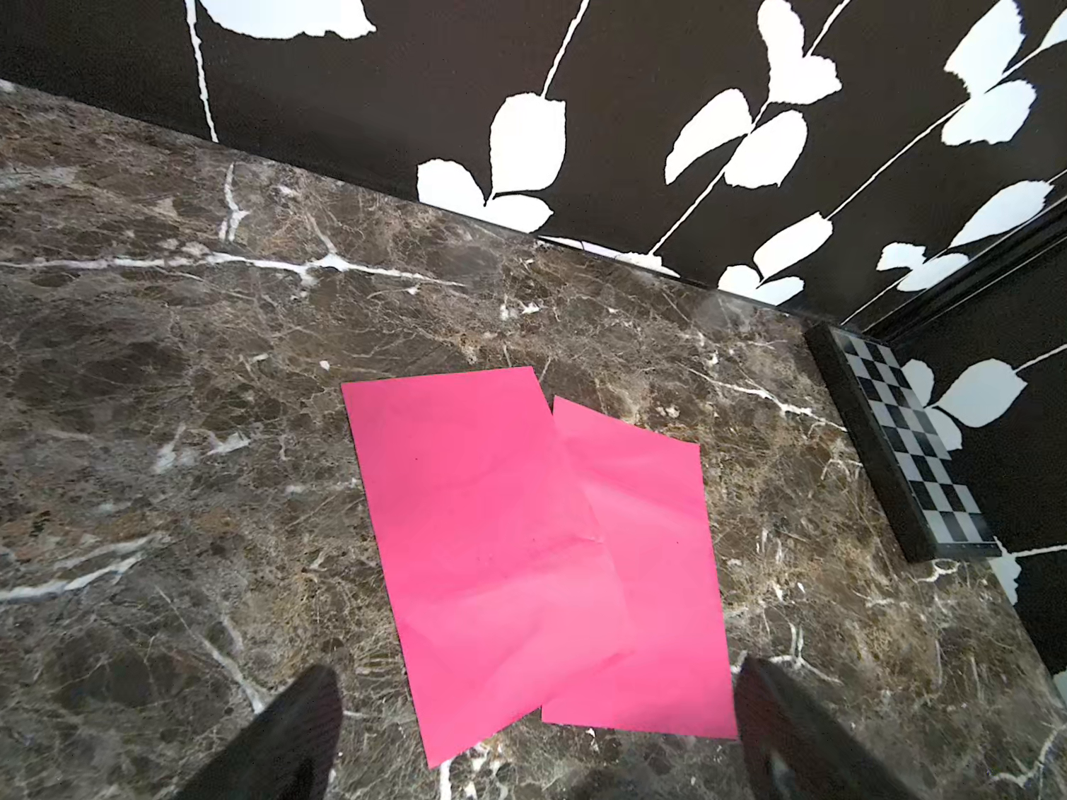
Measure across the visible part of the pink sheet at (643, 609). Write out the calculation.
Physical size ≈ 20.9 cm
Opposite edges: (639, 731), (650, 432)
Size in pixels = sqrt((650 - 639)^2 + (731 - 432)^2) = 299 px
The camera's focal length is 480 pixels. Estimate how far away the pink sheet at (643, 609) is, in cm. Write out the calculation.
Distance from the camera = focal length * physical size / size in pixels = 480 * 20.9 / 299 = 33.6 cm
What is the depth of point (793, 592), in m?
0.405
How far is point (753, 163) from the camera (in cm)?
47.9
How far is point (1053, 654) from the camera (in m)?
0.585
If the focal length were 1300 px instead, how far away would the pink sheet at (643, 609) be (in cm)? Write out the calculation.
Distance from the camera = focal length * physical size / size in pixels = 1300 * 20.9 / 299 = 90.9 cm
